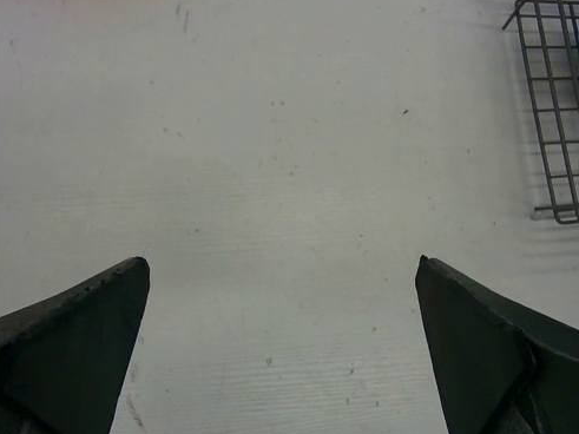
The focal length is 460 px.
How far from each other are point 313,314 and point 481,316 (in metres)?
0.260

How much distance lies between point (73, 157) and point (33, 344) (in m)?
0.278

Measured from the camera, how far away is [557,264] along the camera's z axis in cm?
40.4

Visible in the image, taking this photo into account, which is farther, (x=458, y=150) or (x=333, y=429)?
(x=458, y=150)

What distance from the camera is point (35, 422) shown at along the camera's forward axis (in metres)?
0.089

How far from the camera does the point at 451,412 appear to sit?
0.387ft

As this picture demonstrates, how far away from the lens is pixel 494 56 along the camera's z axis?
0.422 meters

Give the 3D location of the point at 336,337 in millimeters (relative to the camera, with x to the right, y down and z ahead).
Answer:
(37, 93, 353)

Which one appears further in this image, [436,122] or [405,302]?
[436,122]

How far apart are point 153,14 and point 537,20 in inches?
14.10

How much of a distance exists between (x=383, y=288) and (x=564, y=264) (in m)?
0.178

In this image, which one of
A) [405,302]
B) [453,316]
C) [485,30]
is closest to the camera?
[453,316]

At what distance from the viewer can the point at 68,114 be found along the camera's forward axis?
338 millimetres

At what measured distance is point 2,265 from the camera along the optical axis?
0.315 m

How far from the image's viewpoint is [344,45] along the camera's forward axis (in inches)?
15.42

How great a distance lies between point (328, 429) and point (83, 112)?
0.975 feet

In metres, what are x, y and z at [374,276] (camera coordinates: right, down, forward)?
(0.068, 0.048, 0.367)

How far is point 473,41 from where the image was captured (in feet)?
1.376

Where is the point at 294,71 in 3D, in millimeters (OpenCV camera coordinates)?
(4, -120, 379)

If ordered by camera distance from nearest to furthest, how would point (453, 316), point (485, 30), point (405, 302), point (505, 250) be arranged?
point (453, 316) → point (405, 302) → point (505, 250) → point (485, 30)

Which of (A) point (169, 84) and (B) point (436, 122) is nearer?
(A) point (169, 84)

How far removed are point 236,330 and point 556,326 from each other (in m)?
0.275

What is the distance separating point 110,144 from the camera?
1.119ft
